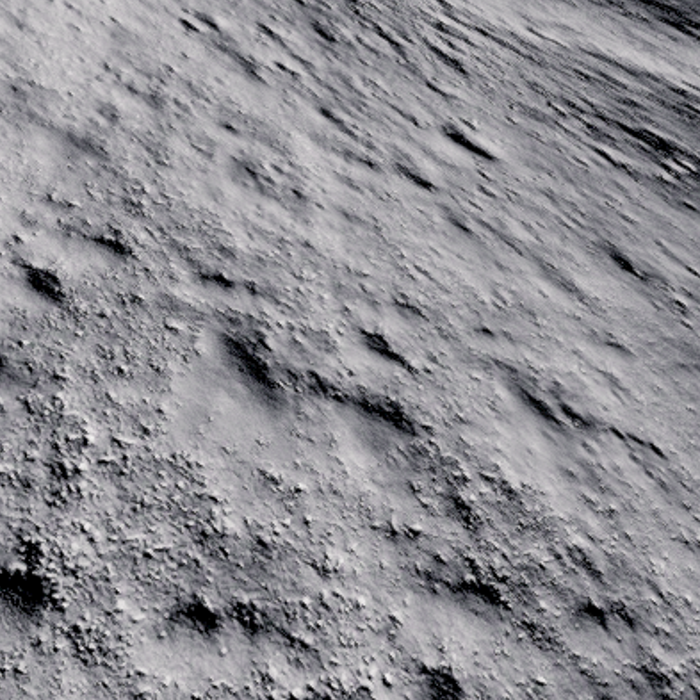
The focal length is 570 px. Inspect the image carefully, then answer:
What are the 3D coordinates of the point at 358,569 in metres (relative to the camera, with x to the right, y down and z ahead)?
(0.09, 2.11, 5.66)

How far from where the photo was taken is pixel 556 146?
15.8 m

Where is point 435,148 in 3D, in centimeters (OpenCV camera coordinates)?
(198, -467, 1290)

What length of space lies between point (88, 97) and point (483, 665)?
379 inches

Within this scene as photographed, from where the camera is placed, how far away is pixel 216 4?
13.9 meters

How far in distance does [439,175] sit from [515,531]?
7990mm

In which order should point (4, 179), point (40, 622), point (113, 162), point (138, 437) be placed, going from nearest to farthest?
point (40, 622) < point (138, 437) < point (4, 179) < point (113, 162)

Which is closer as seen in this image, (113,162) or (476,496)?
(476,496)

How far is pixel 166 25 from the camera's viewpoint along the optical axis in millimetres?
11981

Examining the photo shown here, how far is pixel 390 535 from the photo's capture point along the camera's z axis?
6.03 m

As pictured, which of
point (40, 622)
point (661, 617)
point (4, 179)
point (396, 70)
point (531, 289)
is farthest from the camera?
point (396, 70)

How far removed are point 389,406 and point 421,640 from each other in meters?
2.65

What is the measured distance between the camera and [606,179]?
1531 cm

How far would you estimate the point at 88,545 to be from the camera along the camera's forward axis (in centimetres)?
488

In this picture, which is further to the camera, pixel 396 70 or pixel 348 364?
pixel 396 70

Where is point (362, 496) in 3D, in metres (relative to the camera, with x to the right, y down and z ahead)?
(0.14, 1.55, 6.20)

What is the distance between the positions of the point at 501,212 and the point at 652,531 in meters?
6.98

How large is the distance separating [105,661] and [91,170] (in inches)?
247

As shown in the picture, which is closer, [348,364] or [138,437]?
[138,437]

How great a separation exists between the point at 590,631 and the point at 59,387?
5.96m

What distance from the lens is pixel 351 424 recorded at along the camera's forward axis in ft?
22.2

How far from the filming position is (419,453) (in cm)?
685

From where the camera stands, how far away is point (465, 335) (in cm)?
865
